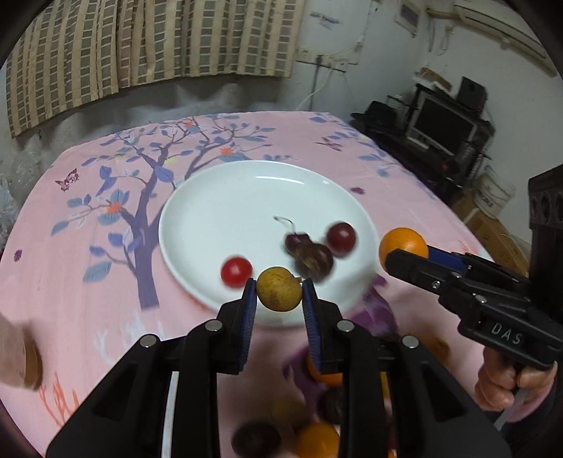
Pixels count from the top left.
depth at point (166, 66) = 568 millimetres
the dark red plum at (340, 238) depth = 233 millimetres
the red cherry tomato at (236, 271) z-depth = 188 millimetres
spatial distance the small yellow-green fruit at (279, 289) to the red cherry tomato at (236, 271) = 87 millimetres
which farther the dark wrinkled fruit at (311, 261) or the monitor at (443, 127) = the monitor
depth at the white oval plate at (225, 204) = 285 millimetres
